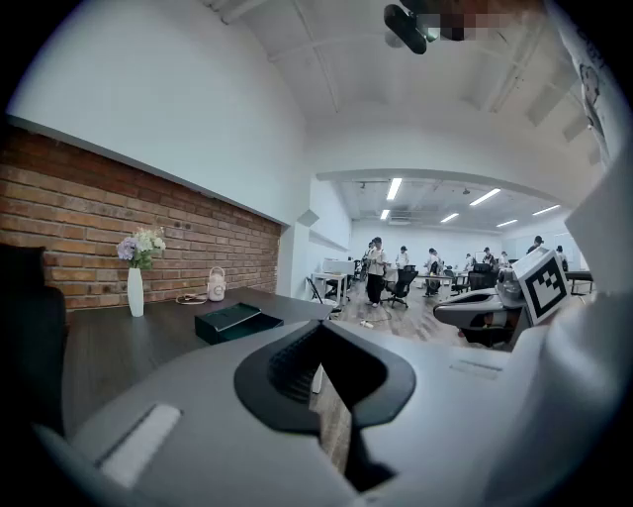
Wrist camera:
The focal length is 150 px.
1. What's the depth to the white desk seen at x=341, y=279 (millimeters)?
3110 mm
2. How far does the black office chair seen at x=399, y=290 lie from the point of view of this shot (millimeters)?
3218 mm
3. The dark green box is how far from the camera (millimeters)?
483 mm
